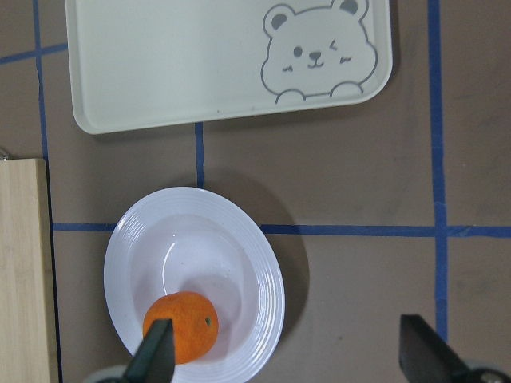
**Question:** From the camera's view, to sweep the orange located at (190, 310) away from the gripper, do you sweep to the right? Return JSON.
**Answer:** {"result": "no"}

**Question:** If only the gripper can be moved, which way, left or right, should it go in the camera image to line up with the orange located at (190, 310)? Return JSON.
**Answer:** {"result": "left"}

